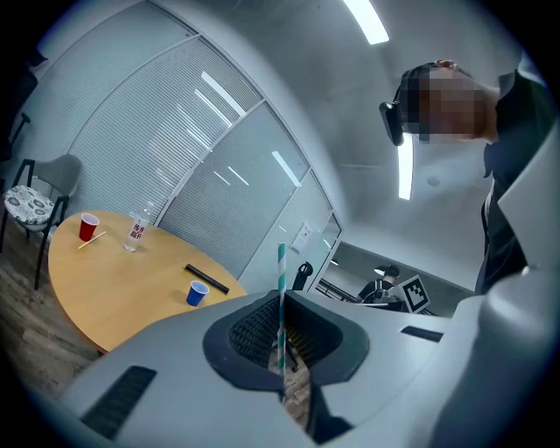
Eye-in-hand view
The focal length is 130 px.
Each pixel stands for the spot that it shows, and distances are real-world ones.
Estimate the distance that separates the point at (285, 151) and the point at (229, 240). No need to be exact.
49 in
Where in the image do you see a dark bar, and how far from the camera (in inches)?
(206, 279), 24 in
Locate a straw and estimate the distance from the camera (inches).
(281, 289), 4 in
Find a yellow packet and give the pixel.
I can't find the yellow packet in this picture.
